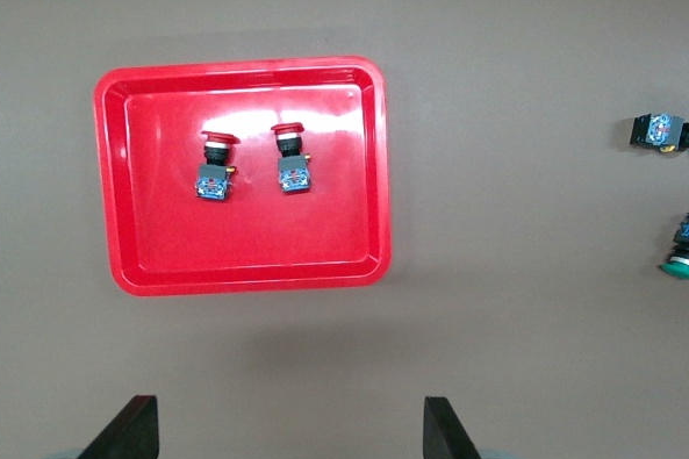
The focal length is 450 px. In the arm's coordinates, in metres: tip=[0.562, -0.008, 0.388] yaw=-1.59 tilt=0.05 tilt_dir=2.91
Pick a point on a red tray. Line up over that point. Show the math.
Red tray: at (176, 243)
Where the gripper would land: (316, 241)
Gap right in the picture ≈ -0.173 m
Gap up in the picture ≈ 0.001 m
Picture right, in the arm's axes = (cos(yaw), sin(yaw)) = (cos(-1.59), sin(-1.59)) = (-0.019, -1.000)
Picture up, in the arm's axes = (-sin(yaw), cos(yaw)) = (1.000, -0.019)
Move = gap right × picture right + gap up × picture up = -0.173 × (-0.019, -1.000) + 0.001 × (1.000, -0.019) = (0.004, 0.173) m
Target = tip + move = (0.562, -0.008) + (0.004, 0.173) = (0.566, 0.165) m
Distance to move = √(0.004² + 0.173²) = 0.173 m
Lined up already (within 0.02 m)? 0.173 ≥ 0.02, so no
